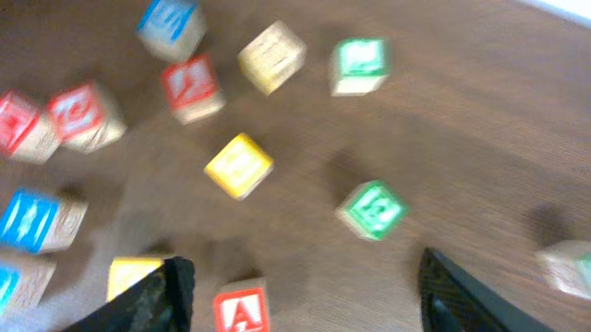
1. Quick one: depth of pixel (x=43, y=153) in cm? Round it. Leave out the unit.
23
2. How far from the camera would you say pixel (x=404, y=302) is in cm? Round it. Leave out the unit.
23
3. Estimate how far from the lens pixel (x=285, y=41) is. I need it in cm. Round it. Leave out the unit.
23
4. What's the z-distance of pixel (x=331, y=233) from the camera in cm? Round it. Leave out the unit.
24
